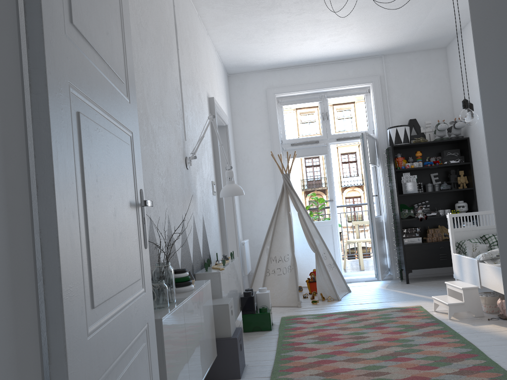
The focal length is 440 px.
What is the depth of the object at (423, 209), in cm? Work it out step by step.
Opposite edges: (420, 202), (424, 219)
Actual size ≈ 22.0 cm
Size in the image = √((424 - 420)² + (219 - 202)²) = 17 px
Distance from the camera = focal length × actual size / size in the image = 440 × 22.0 / 17 = 569.4 cm
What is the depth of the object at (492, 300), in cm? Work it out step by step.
Opposite edges: (480, 299), (504, 299)
Actual size ≈ 20.2 cm
Size in the image = 504 - 480 = 24 px
Distance from the camera = focal length × actual size / size in the image = 440 × 20.2 / 24 = 370.3 cm
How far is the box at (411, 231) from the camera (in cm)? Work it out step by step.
Opposite edges: (402, 231), (420, 230)
Actual size ≈ 22.3 cm
Size in the image = √((420 - 402)² + (231 - 230)²) = 18 px
Distance from the camera = focal length × actual size / size in the image = 440 × 22.3 / 18 = 545.1 cm
